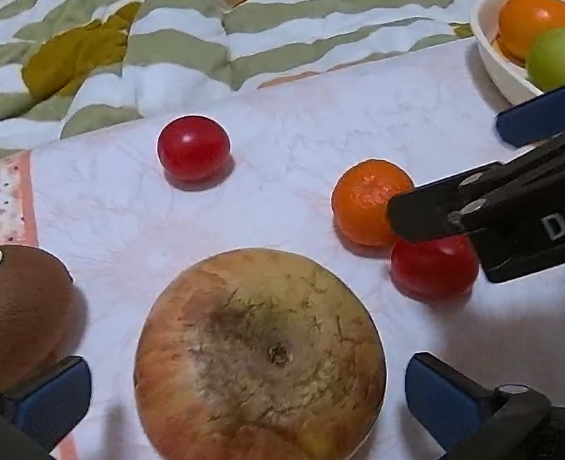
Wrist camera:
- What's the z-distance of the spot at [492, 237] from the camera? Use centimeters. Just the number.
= 12.0
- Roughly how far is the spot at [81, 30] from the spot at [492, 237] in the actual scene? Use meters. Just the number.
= 0.684
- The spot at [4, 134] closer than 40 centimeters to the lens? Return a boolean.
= False
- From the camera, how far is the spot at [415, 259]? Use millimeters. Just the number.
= 196
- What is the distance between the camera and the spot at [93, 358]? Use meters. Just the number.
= 0.182
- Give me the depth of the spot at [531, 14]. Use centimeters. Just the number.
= 29.8
